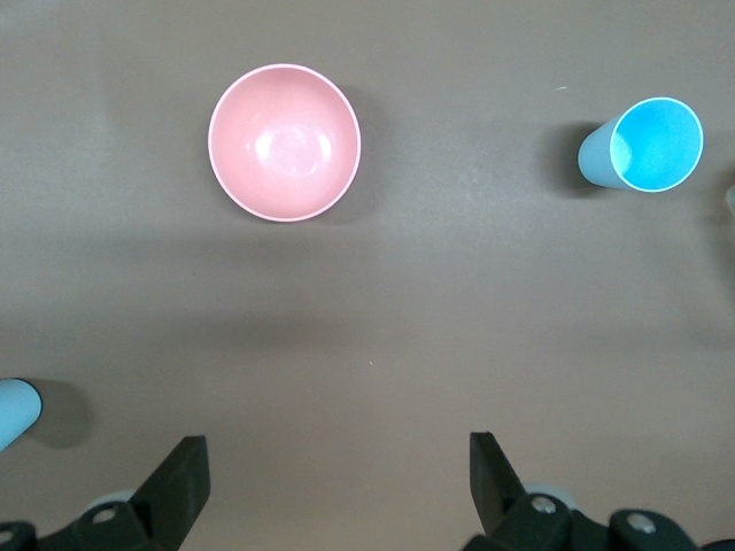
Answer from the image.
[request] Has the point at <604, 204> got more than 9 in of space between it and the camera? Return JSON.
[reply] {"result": true}
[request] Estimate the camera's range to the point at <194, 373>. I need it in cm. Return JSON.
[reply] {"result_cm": 47.6}
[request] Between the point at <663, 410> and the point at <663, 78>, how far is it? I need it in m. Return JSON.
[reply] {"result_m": 0.345}
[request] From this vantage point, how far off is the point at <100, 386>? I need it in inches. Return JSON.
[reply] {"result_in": 18.8}
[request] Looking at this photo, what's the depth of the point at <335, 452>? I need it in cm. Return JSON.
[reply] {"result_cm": 48.8}
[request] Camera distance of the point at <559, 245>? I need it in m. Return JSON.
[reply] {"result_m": 0.455}
